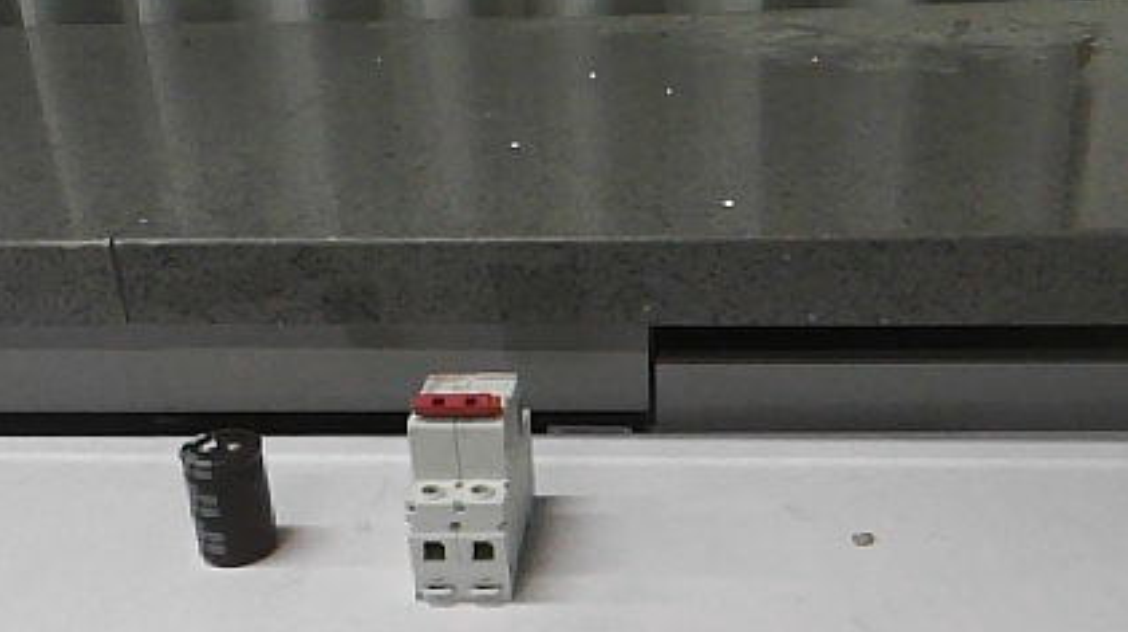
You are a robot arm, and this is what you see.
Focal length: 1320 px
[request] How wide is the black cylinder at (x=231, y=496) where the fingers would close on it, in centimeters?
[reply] 3.0 cm.
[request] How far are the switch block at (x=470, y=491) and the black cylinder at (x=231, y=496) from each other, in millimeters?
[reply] 97 mm.
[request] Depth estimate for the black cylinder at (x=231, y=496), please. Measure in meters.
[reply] 0.498 m.
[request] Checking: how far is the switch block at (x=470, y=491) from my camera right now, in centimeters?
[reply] 46.9 cm.
